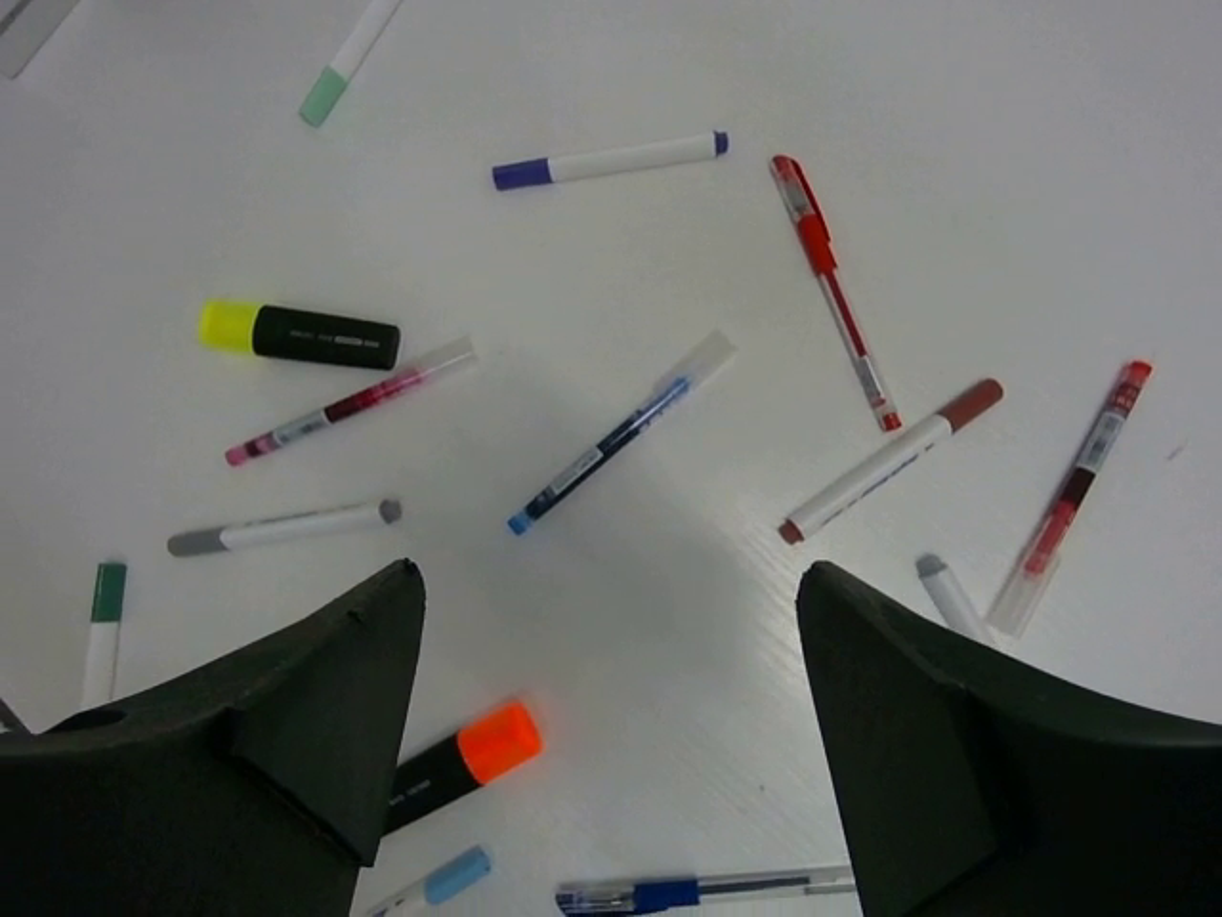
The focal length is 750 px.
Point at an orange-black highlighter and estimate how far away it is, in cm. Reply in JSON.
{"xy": [461, 755], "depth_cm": 34.6}
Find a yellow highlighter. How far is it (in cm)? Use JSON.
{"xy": [298, 335], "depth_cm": 38.2}
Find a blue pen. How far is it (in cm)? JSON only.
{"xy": [621, 436], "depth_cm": 36.6}
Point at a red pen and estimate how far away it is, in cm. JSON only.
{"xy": [835, 291], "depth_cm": 36.6}
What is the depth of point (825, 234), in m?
0.37
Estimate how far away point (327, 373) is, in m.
0.39
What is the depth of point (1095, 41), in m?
0.37
